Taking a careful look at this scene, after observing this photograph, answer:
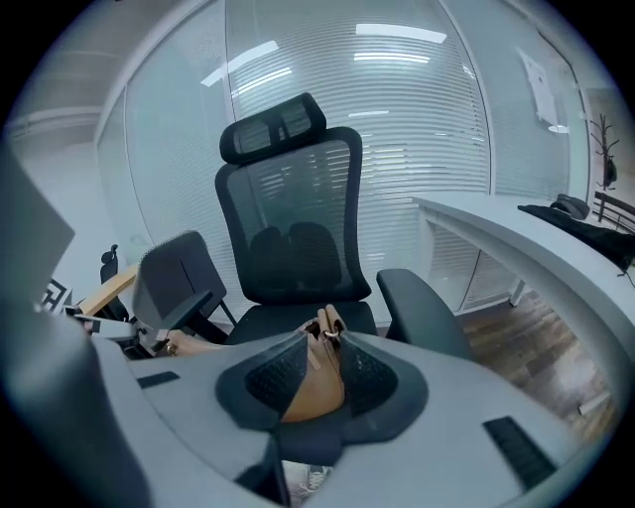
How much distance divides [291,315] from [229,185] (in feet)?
1.733

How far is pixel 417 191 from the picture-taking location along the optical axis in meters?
0.498

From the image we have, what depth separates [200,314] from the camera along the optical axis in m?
0.378

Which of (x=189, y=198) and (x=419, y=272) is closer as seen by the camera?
(x=419, y=272)

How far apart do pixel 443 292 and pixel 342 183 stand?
687mm

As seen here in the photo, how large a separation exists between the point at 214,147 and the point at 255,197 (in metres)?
0.412

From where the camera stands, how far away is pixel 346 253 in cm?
44.3

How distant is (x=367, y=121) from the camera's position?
0.420 meters

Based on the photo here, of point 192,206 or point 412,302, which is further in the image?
point 192,206

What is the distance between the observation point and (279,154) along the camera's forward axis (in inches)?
16.95

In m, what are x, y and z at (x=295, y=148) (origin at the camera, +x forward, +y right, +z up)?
(0.415, -0.077, 0.342)

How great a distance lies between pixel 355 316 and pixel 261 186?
0.532 meters

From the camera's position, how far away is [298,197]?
443mm

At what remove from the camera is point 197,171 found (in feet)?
1.910

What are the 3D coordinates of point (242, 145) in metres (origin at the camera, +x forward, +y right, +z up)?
(0.412, -0.262, 0.377)

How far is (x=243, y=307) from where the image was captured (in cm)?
93.0

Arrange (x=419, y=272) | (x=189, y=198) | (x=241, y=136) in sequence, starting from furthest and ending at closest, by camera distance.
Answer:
(x=189, y=198)
(x=419, y=272)
(x=241, y=136)

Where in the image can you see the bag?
(318, 388)
